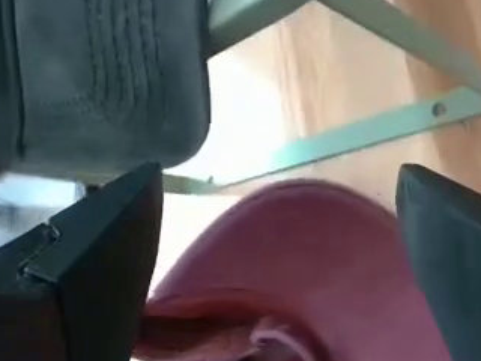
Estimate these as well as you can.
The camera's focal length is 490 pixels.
Query: Check the distance from my fingertips to the maroon hat at [277, 277]. Use millimeters.
Result: 164 millimeters.
